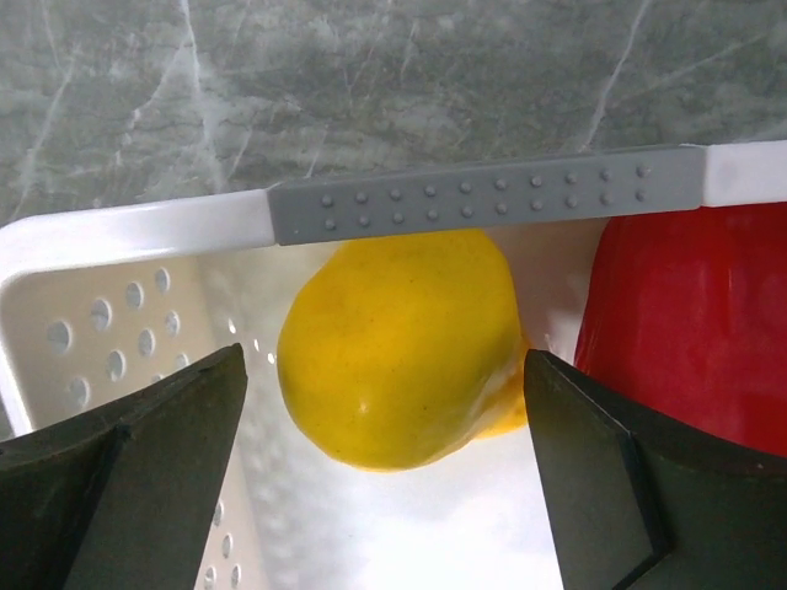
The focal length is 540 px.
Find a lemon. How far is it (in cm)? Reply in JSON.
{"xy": [401, 349], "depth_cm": 12.7}
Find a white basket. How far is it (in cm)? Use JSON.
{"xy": [111, 295], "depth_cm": 14.0}
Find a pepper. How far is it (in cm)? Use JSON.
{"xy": [716, 338], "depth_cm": 12.8}
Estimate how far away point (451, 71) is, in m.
0.17
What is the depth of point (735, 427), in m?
0.13
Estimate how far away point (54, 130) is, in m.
0.18
